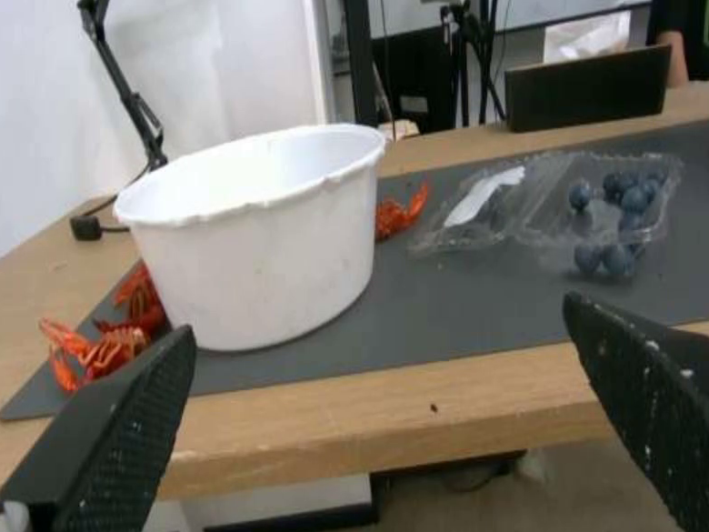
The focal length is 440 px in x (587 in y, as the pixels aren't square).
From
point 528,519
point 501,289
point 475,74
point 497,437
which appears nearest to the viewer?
point 497,437

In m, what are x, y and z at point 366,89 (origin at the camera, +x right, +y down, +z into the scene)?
(0.027, -0.287, 0.976)

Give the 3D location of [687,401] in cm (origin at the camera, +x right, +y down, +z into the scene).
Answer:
(5.9, 1.8, 7.9)

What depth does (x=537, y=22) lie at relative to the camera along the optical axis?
8.300 ft

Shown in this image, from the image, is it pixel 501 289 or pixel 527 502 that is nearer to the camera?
pixel 501 289

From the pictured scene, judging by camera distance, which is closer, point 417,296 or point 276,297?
point 276,297

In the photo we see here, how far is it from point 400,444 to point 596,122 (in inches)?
25.75

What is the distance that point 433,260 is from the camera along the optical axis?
41.2 cm

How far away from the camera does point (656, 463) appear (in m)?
0.087

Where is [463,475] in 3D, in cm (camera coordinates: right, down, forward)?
(29.9, 43.2, 121.4)

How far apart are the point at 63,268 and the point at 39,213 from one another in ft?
1.357

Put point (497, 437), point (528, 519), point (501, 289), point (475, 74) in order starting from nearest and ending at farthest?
point (497, 437) → point (501, 289) → point (528, 519) → point (475, 74)

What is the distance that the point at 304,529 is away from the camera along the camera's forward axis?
1.139m

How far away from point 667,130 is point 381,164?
0.406 meters

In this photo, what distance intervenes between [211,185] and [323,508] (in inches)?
34.28

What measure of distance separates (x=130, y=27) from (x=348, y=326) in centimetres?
70.2

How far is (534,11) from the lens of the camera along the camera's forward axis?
2.510 m

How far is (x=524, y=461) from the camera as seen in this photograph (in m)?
1.192

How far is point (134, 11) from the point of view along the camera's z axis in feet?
2.580

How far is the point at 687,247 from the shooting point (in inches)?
14.27

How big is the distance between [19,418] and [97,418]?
0.313m

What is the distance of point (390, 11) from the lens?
8.713 ft

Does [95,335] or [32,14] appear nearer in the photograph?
[95,335]
